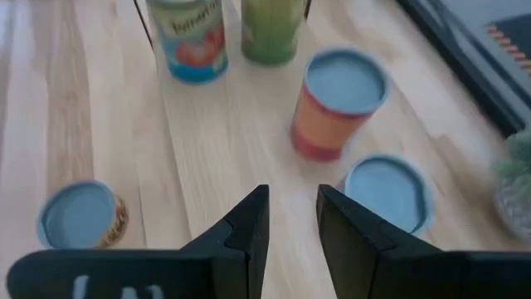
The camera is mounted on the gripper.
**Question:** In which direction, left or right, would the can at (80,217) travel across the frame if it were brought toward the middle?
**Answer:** right

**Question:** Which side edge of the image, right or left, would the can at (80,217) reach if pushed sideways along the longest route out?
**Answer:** right

